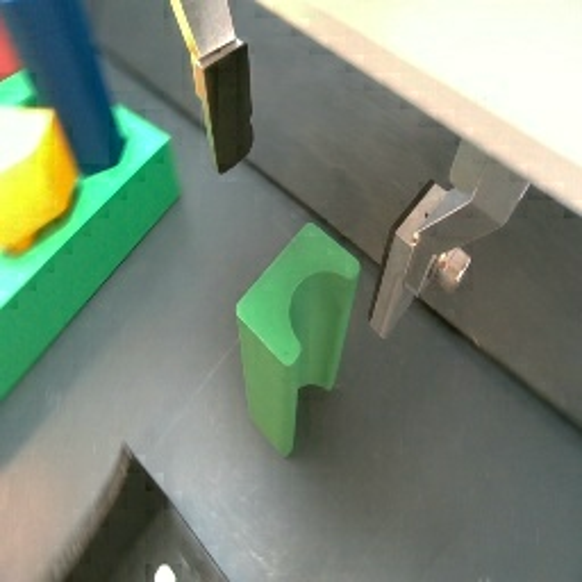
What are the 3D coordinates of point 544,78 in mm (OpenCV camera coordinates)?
(45, -28, 61)

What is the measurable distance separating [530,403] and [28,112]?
1.254 ft

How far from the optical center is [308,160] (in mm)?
328

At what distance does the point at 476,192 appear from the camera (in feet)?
0.287

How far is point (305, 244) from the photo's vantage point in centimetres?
18.7

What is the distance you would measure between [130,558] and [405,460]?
0.578 ft

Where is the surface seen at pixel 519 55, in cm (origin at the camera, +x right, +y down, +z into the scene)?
(4.2, -3.1, 6.3)

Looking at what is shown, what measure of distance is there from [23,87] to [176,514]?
33.2 cm

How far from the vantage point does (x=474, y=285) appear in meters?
0.267

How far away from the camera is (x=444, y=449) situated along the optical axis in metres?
0.241

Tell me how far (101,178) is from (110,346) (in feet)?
0.331

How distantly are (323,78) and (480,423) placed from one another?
246 mm

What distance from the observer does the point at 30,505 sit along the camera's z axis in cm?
22.1

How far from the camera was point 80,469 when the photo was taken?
231 millimetres

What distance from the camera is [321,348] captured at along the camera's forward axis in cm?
23.0

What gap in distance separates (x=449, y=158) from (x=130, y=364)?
26.9 cm

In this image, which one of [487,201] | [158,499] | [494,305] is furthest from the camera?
[494,305]

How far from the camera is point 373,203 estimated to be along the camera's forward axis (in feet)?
0.986

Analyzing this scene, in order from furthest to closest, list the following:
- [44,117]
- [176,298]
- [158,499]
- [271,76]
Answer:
[271,76] → [176,298] → [44,117] → [158,499]

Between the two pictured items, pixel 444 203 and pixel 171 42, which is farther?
pixel 171 42

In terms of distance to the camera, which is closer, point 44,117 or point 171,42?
point 44,117

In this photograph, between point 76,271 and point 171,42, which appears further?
point 171,42

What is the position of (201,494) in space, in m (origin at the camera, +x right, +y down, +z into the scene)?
(-0.053, 0.098, 0.226)
